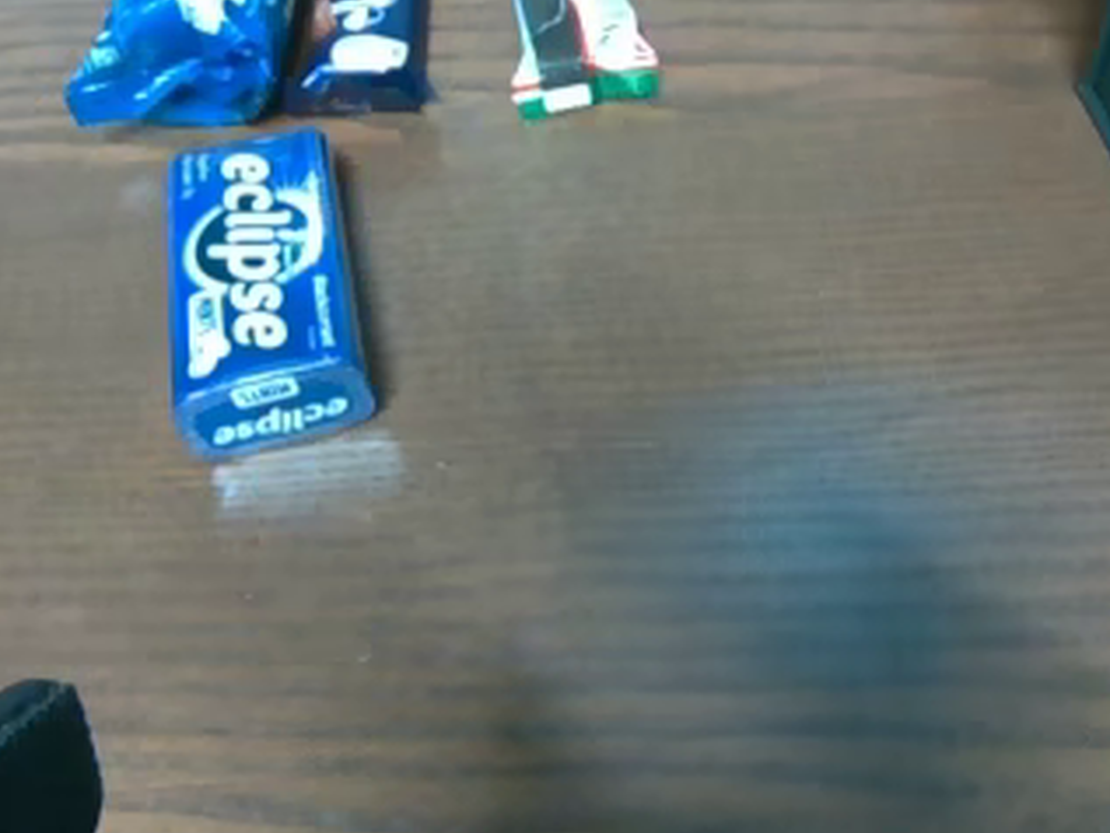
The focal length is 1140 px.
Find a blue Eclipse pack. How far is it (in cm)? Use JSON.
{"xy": [271, 372], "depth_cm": 23.4}
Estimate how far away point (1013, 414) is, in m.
0.244
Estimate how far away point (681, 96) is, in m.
0.311
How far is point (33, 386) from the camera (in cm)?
26.2
